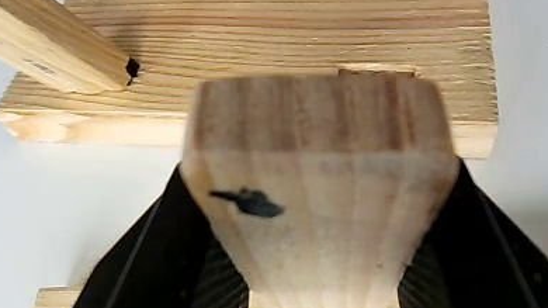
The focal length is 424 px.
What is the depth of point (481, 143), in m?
0.17
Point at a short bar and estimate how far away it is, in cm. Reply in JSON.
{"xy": [321, 193], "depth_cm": 5.8}
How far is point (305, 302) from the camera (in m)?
0.09
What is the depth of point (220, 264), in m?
0.07
